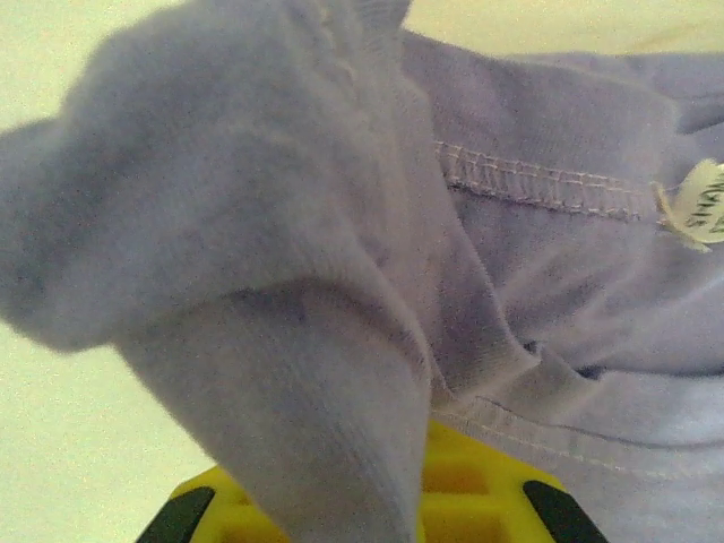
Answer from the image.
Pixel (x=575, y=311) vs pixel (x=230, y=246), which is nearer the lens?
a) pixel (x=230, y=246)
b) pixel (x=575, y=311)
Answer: a
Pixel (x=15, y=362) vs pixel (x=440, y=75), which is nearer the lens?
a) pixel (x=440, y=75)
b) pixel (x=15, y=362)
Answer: a
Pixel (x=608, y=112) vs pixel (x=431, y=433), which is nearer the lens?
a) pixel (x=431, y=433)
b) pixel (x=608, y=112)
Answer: a
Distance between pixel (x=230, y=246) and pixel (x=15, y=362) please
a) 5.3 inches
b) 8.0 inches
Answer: a
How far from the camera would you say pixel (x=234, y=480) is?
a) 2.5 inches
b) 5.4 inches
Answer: a
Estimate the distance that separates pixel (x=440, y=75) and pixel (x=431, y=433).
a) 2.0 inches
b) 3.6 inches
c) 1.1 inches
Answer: b
